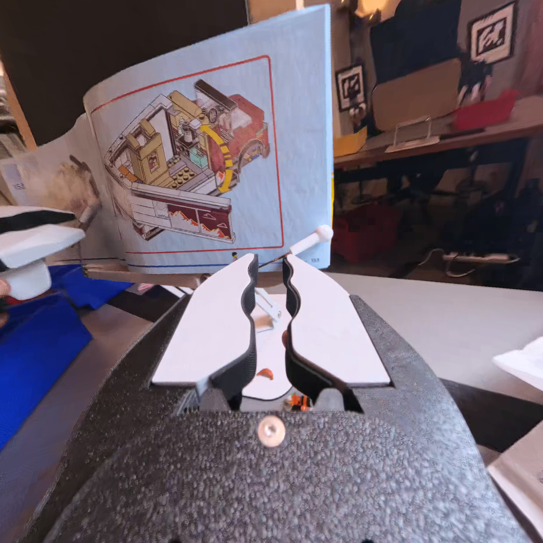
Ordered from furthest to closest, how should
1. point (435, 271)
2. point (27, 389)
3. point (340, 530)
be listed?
point (435, 271) → point (27, 389) → point (340, 530)

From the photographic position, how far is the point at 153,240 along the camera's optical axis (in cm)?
17.2

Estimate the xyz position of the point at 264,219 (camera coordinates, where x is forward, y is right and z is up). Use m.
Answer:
(0.142, -0.005, 0.032)

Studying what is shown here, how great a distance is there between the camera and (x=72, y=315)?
402mm

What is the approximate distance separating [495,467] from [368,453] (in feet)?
0.588

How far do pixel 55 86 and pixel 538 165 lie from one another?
1.907 metres

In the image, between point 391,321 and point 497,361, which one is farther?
point 391,321

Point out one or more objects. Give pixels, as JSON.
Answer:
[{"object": "like white-tipped wire", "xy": [311, 239]}]

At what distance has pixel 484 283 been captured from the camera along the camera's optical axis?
118.6 cm

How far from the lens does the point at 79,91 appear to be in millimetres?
182

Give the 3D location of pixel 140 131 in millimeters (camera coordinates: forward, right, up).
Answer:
(149, -85, 91)

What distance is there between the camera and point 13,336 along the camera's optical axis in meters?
0.315

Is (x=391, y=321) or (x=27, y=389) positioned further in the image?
(x=27, y=389)

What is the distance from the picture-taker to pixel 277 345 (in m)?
0.294

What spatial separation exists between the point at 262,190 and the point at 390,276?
1.497 metres

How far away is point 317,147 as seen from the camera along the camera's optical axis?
0.123 meters

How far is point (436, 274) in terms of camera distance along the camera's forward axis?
1.346m

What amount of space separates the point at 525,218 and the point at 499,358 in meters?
1.748
